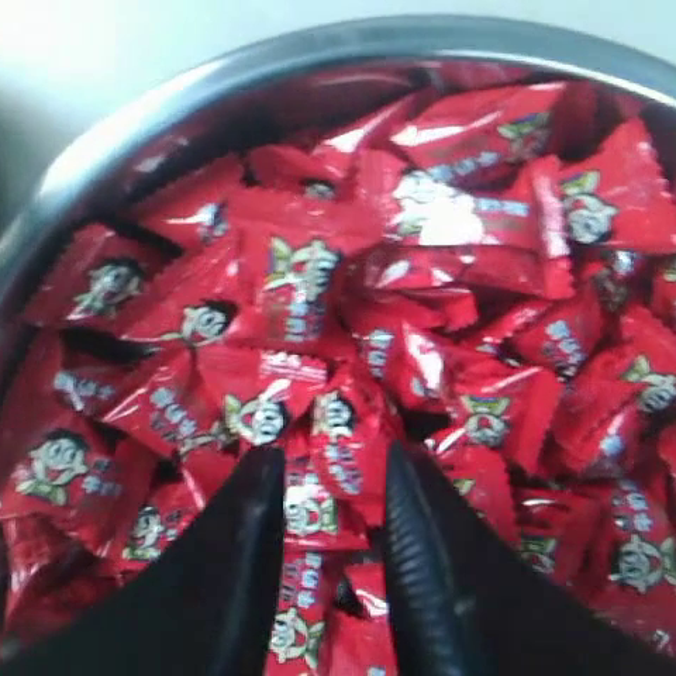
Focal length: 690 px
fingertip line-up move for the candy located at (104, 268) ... 51 millimeters left, 26 millimeters up.
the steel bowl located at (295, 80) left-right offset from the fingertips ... 8 millimeters left.
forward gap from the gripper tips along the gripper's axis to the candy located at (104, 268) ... 48 millimeters.
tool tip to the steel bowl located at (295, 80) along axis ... 46 millimeters.
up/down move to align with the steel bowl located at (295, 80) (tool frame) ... 66 millimeters up.
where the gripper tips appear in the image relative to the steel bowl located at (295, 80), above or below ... Below.
